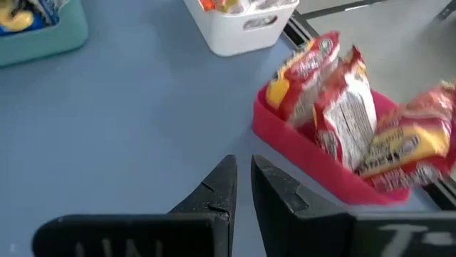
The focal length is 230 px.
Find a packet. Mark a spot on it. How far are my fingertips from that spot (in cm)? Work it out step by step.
Where the fingertips would meet: at (248, 167), depth ≈ 10.9 cm
Packet: at (344, 107), depth ≈ 22.7 cm
Forward = object depth - fingertip depth = 22.7 - 10.9 = 11.8 cm
Right of the fingertips ≈ 10.6 cm
Down from the fingertips ≈ -3.8 cm
Straight-line distance = √(forward² + right² + down²) = √(11.8² + 10.6² + (-3.8)²) = 16.3 cm
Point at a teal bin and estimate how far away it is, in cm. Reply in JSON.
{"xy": [26, 46], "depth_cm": 29.4}
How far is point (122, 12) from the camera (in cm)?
40.1
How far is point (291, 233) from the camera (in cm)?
6.7
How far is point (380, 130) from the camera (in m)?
0.26
